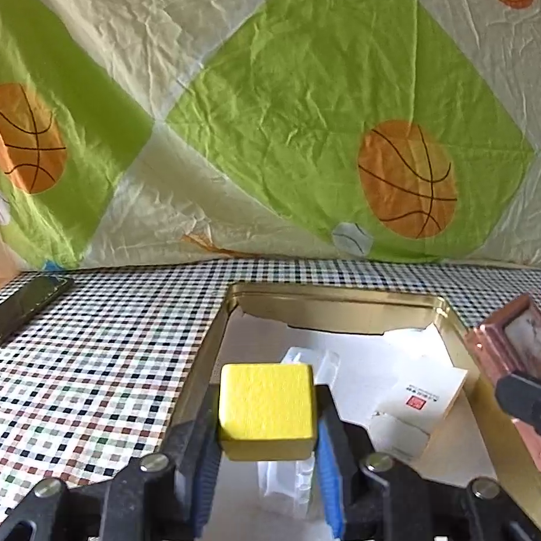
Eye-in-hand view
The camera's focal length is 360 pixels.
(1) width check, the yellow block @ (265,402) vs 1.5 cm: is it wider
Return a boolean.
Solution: True
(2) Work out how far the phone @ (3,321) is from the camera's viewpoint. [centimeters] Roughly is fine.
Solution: It's roughly 33 cm from the lens.
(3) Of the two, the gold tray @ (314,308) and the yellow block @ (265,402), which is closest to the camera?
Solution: The yellow block.
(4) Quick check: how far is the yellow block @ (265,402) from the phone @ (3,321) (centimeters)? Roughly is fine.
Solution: Roughly 38 cm.
